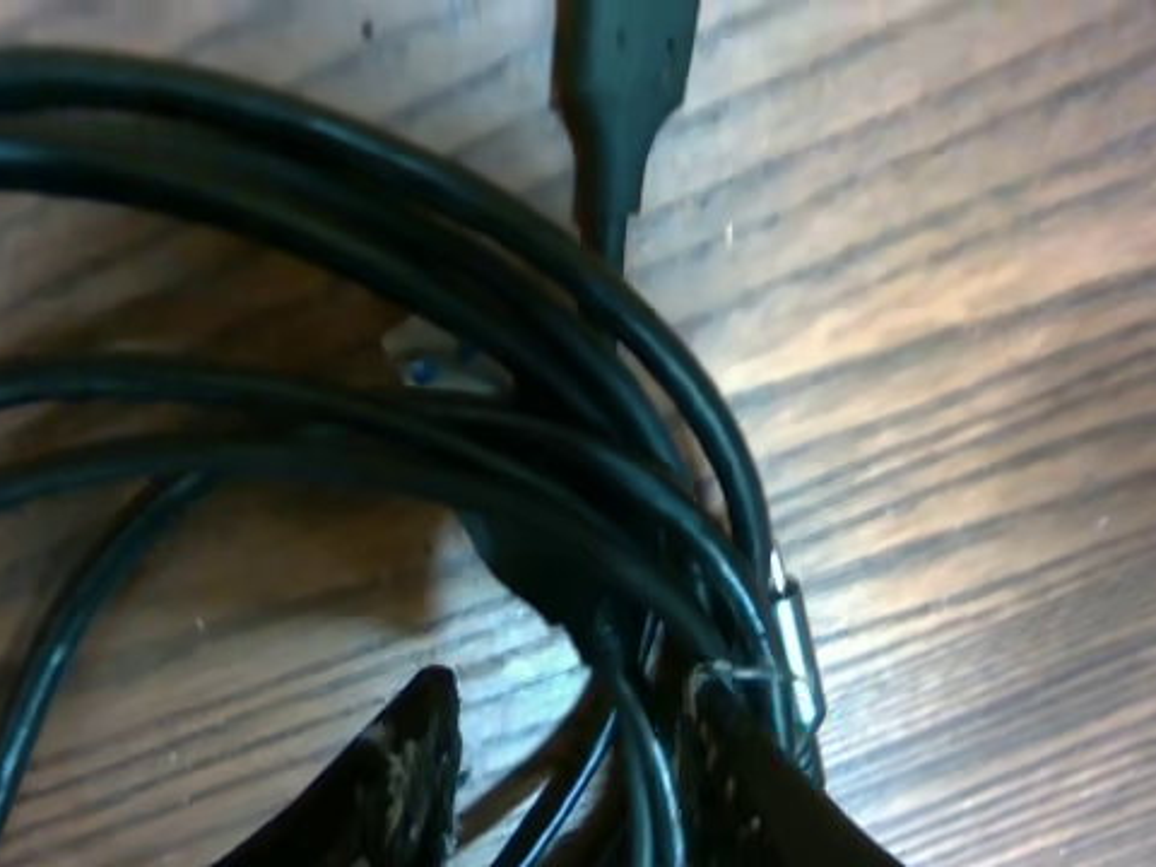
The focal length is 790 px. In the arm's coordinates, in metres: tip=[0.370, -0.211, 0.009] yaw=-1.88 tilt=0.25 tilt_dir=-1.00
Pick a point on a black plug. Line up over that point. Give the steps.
Black plug: at (612, 56)
Where the gripper would land: (556, 645)
Gap right in the picture ~ 0.006 m
Gap up in the picture ~ 0.076 m
Picture right, in the arm's axes = (cos(yaw), sin(yaw)) = (cos(-1.88), sin(-1.88)) = (-0.304, -0.953)
Picture up, in the arm's axes = (-sin(yaw), cos(yaw)) = (0.953, -0.304)
Move = gap right * picture right + gap up * picture up = 0.006 * (-0.304, -0.953) + 0.076 * (0.953, -0.304) = (0.071, -0.029) m
Goal = tip + move = (0.370, -0.211) + (0.071, -0.029) = (0.441, -0.240) m
Distance to move = sqrt(0.071**2 + (-0.029)**2) = 0.077 m
Already lined up (within 0.02 m)? 0.077 >= 0.02, so no
